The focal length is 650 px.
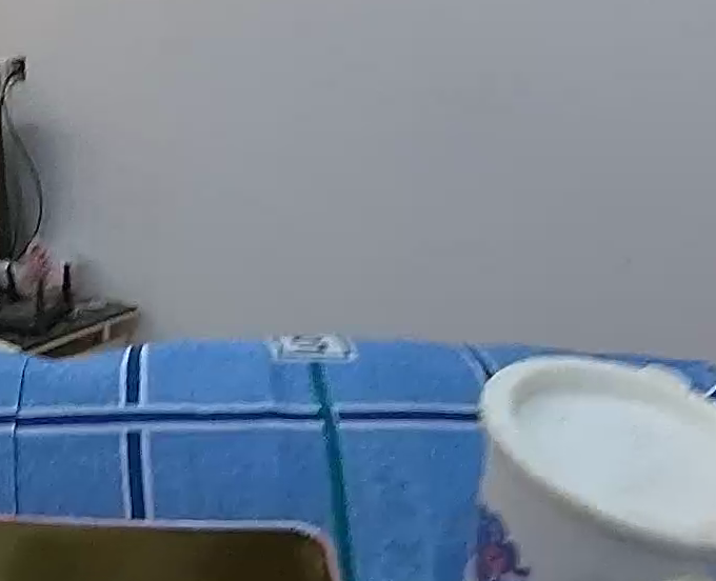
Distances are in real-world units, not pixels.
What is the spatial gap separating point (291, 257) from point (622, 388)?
1.13m

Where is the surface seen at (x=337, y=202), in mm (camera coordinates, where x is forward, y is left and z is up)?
(1239, 35, 169)

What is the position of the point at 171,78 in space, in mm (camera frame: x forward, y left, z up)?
(1340, 382, 483)

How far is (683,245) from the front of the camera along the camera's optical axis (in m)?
0.97

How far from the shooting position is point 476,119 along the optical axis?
3.561 feet

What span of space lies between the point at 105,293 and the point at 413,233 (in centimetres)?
83.5

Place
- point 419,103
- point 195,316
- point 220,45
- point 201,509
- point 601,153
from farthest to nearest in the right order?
point 195,316, point 220,45, point 419,103, point 601,153, point 201,509

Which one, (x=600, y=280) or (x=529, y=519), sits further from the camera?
(x=600, y=280)

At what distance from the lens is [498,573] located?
6.42 inches

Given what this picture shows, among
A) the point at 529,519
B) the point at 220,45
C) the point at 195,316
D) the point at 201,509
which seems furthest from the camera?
the point at 195,316

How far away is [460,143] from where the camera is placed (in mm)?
1108

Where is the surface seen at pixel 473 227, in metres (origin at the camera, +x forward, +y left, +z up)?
(1.128, -0.203, 0.114)

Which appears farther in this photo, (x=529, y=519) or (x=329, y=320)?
(x=329, y=320)

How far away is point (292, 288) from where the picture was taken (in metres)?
1.32

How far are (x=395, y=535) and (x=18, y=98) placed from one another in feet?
5.71

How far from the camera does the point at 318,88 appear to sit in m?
1.20

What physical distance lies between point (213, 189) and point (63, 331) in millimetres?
455

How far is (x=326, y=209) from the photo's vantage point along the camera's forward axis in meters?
1.25

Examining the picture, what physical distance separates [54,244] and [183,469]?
5.182 ft

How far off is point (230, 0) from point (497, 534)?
1.29 m

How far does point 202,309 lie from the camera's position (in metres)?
1.43

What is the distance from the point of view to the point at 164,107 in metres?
1.36

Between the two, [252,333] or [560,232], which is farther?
[252,333]
